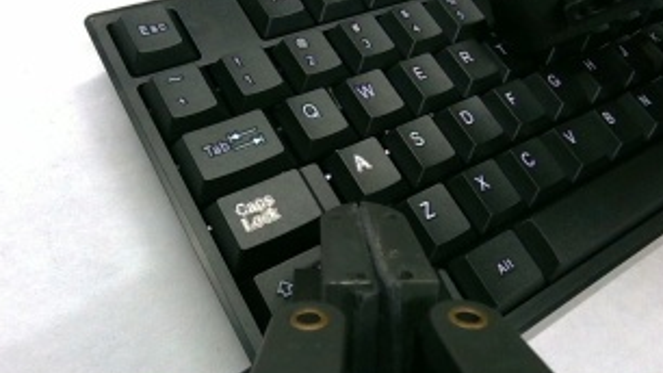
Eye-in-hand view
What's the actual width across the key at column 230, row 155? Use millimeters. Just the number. 16
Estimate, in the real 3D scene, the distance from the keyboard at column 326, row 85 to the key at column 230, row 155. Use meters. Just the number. 0.038
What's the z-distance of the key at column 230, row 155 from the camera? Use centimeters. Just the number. 11.4
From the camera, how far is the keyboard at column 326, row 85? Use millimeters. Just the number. 134
